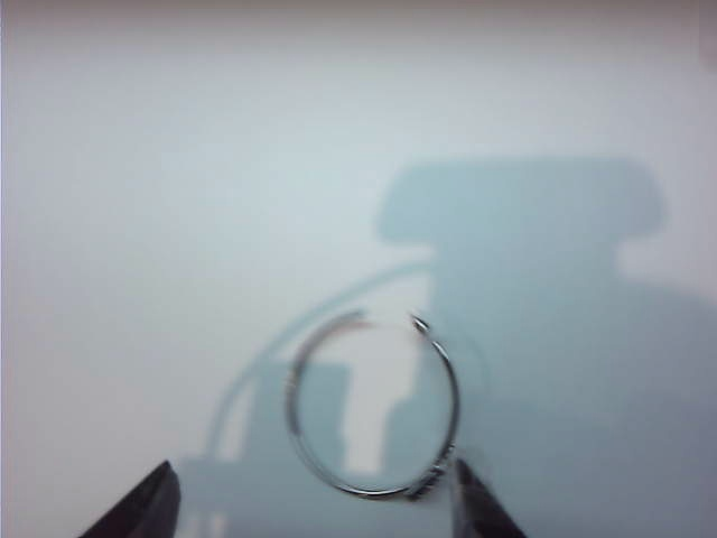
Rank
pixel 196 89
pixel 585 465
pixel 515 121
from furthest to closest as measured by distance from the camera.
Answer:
1. pixel 196 89
2. pixel 515 121
3. pixel 585 465

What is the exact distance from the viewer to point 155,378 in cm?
18.0

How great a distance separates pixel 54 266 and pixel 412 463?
0.155 metres

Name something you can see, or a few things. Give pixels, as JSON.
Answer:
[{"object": "hoop", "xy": [370, 491]}]

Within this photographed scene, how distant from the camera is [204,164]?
0.645 feet

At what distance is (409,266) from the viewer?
170mm

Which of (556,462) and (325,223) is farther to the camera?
(325,223)

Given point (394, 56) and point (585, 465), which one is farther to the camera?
point (394, 56)

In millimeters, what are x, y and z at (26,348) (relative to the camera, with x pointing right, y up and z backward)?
(-129, -31, -194)

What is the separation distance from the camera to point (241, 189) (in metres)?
0.190

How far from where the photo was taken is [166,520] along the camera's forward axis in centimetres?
8.6

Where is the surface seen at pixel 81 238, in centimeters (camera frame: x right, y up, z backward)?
(-11.1, 1.1, -20.1)

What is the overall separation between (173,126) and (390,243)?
103mm

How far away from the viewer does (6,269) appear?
205 millimetres

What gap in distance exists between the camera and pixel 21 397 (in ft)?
0.622

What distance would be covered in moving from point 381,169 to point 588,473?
115mm

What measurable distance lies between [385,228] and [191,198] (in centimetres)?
7.7

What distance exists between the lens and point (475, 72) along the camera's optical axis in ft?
0.595
